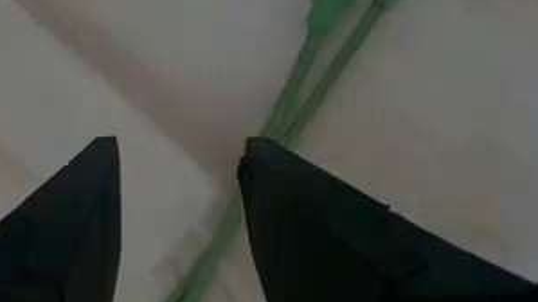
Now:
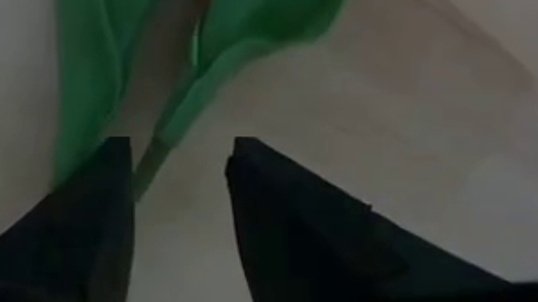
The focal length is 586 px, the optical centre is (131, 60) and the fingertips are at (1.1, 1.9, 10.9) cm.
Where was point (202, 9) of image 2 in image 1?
out of view
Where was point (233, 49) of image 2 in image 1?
out of view
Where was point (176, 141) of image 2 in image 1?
[392, 2]
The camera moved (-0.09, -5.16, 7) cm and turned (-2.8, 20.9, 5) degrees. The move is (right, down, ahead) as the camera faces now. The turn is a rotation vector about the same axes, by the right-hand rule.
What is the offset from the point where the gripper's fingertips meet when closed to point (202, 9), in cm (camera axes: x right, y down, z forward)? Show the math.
Match in image 1: out of view, so can't triangulate
Depth ≈ 11.8 cm
Right of the camera = (x - centre x) × depth / focal length = (202 - 131) × 11.8 / 586 = 1.4 cm
Down from the camera = (y - centre y) × depth / focal length = (9 - 60) × 11.8 / 586 = -1.0 cm
From the fingertips = (right, down, depth) - fingertips = (1.4, -1.0, 11.8) - (1.1, 1.9, 10.9) = (0.3, -2.9, 0.9) cm
Between the fingers? no
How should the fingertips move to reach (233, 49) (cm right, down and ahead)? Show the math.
Match in image 1: out of view, so can't triangulate
Depth ≈ 11.5 cm
Right of the camera = (x - centre x) × depth / focal length = (233 - 131) × 11.5 / 586 = 2.0 cm
Down from the camera = (y - centre y) × depth / focal length = (49 - 60) × 11.5 / 586 = -0.2 cm
From the fingertips = (right, down, depth) - fingertips = (2.0, -0.2, 11.5) - (1.1, 1.9, 10.9) = (0.9, -2.1, 0.6) cm
Between the fingers? maybe
